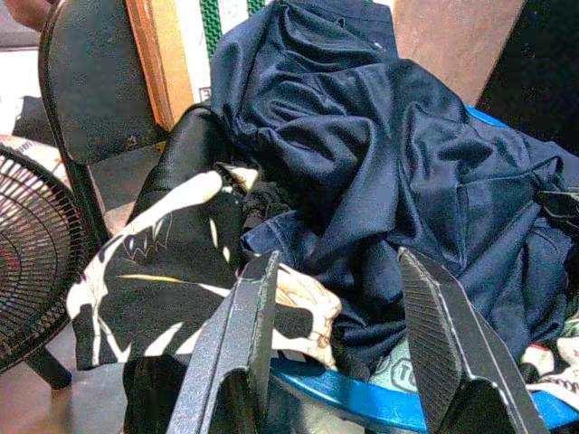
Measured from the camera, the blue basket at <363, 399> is 5.9 inches away.
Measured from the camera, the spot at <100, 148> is 14.8 inches away.
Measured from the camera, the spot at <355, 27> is 12.4 inches away.
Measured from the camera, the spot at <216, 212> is 7.9 inches away.
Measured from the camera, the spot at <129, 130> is 15.1 inches away.
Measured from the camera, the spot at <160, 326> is 4.8 inches away.
